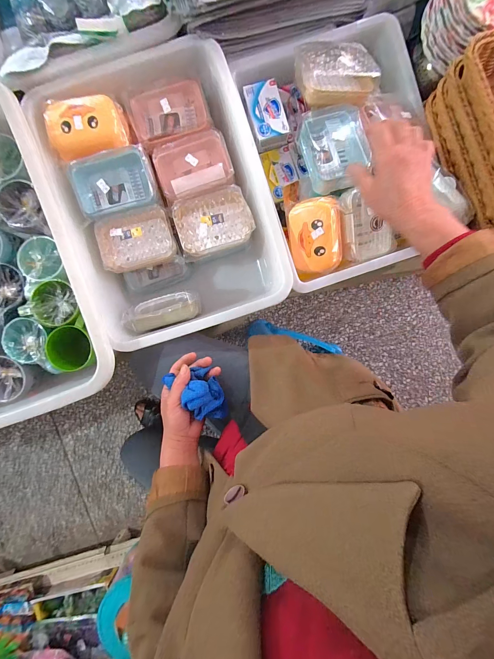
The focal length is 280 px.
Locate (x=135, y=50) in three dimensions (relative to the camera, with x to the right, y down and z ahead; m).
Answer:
(-0.191, -0.478, 0.477)

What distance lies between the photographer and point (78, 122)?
1.526ft

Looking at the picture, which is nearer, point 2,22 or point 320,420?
point 320,420

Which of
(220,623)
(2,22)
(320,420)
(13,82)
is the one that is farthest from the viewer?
(2,22)

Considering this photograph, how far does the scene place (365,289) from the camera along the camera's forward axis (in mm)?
1066

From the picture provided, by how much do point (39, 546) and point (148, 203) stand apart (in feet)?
4.765

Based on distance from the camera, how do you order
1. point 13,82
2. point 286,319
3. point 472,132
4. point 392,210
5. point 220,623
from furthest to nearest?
point 286,319
point 13,82
point 472,132
point 392,210
point 220,623

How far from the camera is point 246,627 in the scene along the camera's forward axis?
17.4 centimetres

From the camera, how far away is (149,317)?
0.504 metres

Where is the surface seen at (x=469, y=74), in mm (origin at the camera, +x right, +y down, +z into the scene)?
(322, -368, 396)

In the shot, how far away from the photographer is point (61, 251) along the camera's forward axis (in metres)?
0.448

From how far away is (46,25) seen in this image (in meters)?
0.510

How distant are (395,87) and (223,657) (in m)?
0.788

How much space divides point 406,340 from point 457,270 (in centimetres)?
86.9

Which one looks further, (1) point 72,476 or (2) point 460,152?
(1) point 72,476

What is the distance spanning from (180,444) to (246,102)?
0.600 meters

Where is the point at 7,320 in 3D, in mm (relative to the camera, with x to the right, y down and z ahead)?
(-439, -16, 511)

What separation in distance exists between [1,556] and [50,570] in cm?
31.6

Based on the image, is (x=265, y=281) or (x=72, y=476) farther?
(x=72, y=476)

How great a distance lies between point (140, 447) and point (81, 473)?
0.680m

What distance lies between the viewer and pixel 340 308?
1068 mm

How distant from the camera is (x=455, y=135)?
1.464ft

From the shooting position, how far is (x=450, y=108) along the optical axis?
1.444ft
